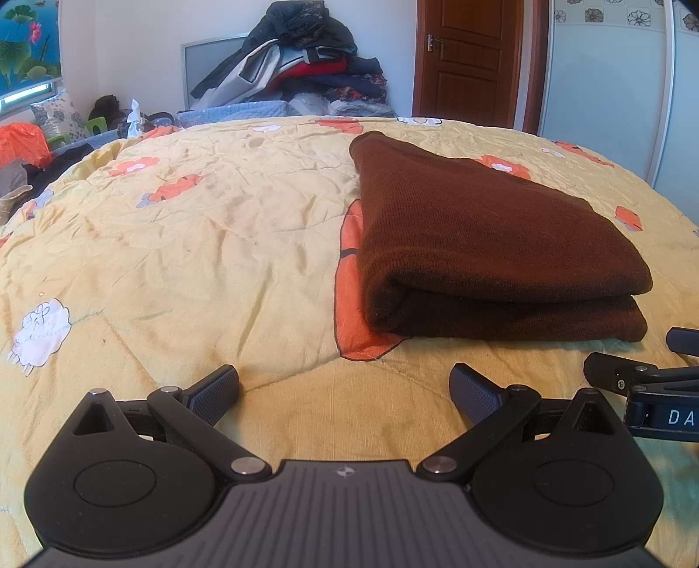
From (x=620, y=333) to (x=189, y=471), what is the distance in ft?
0.74

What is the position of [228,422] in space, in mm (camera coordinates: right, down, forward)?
(-50, 53, 126)

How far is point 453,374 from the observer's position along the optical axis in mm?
134

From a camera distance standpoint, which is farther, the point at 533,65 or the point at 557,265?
the point at 533,65

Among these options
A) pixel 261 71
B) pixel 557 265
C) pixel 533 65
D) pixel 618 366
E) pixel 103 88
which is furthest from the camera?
pixel 103 88

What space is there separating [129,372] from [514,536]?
0.17 m

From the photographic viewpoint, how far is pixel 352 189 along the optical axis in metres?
0.31

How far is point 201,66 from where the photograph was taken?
179.5 cm

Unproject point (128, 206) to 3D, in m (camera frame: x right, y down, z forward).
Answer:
(-0.240, -0.100, 0.296)

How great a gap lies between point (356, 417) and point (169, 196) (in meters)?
0.31

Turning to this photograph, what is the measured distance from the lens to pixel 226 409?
0.12 metres

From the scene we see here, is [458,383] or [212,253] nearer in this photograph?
[458,383]

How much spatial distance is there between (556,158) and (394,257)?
559mm

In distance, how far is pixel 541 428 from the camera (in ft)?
0.28

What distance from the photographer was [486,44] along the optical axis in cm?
186.7

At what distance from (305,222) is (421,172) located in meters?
0.10

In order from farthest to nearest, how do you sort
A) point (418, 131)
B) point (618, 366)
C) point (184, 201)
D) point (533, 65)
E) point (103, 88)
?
point (103, 88)
point (533, 65)
point (418, 131)
point (184, 201)
point (618, 366)

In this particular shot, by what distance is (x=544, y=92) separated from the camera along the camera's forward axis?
1.17m

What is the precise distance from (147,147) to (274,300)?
20.98 inches

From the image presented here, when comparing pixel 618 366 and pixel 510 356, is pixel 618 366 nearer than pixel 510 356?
Yes

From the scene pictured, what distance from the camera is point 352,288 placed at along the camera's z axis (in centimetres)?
19.5

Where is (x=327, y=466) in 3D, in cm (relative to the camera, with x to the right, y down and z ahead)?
(-0.4, 3.5, 6.2)

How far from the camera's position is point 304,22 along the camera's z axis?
1450mm
